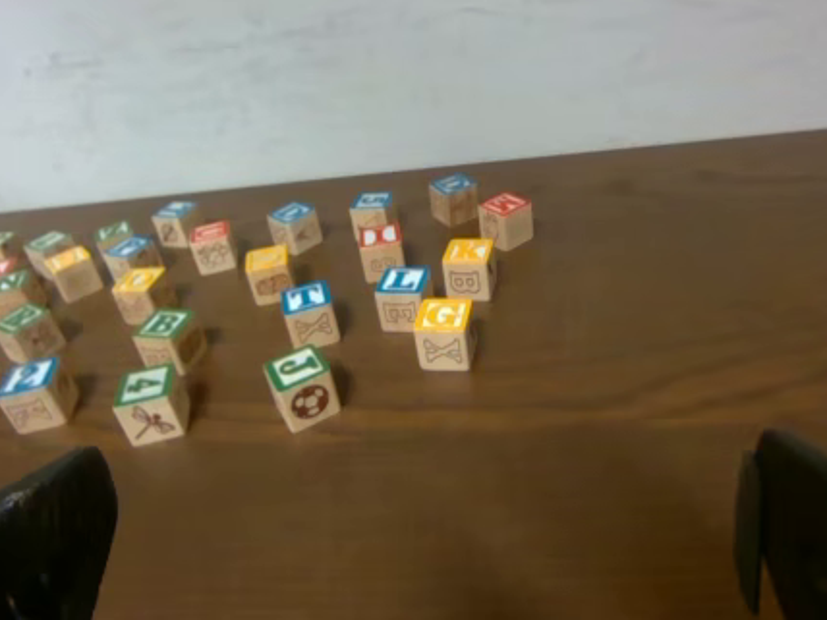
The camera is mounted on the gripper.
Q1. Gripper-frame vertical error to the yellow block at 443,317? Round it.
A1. down by 10 centimeters

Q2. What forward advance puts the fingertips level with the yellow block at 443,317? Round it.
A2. about 24 centimeters

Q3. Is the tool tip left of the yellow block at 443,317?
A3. yes

